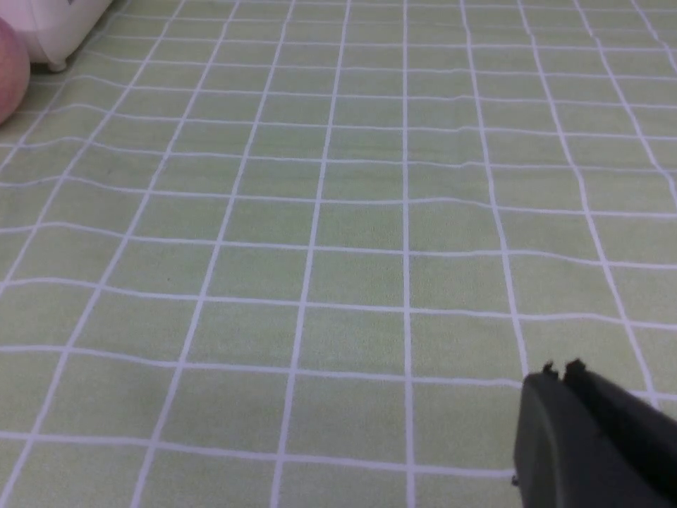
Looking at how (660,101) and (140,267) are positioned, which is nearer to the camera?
(140,267)

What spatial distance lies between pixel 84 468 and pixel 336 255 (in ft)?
0.492

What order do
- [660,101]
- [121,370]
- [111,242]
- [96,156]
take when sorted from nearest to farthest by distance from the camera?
[121,370] < [111,242] < [96,156] < [660,101]

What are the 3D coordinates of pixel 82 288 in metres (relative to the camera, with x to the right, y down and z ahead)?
(-0.123, 0.016, 0.304)

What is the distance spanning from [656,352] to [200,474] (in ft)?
0.634

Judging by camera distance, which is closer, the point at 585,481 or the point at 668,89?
the point at 585,481

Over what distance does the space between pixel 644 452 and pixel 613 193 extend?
0.297m

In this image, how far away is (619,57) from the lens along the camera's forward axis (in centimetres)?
46.8

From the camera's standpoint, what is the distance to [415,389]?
0.261m

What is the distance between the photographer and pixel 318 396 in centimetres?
25.9

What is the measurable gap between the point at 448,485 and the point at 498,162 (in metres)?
0.207

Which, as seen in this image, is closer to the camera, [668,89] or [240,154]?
[240,154]

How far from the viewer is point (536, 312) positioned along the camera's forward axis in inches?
11.49

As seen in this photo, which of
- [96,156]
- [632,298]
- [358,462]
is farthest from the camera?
[96,156]

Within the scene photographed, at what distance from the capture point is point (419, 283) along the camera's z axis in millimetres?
306

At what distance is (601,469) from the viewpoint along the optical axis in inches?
3.17

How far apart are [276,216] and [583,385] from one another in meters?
0.254

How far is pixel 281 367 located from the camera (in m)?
0.269

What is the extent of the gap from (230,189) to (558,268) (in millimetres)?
179

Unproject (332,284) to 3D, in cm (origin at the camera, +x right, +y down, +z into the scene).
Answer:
(-0.3, 1.5, 30.5)

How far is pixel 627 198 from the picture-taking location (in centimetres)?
35.1

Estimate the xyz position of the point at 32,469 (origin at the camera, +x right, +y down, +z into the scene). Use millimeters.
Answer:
(-115, 81, 235)

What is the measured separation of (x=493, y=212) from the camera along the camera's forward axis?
1.126ft
